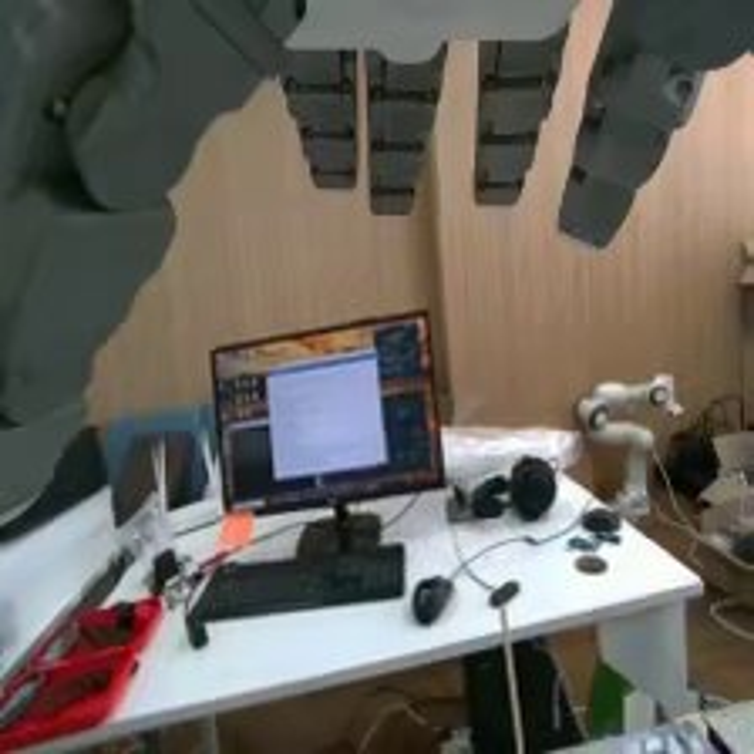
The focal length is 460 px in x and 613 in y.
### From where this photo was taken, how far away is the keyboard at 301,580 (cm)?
Estimated at 96.1 cm.

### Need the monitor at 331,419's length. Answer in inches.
My estimate is 20.7 in.

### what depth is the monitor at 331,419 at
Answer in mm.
Looks like 1096 mm.

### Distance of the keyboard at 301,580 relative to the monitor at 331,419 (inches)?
Straight line: 11.2 in.

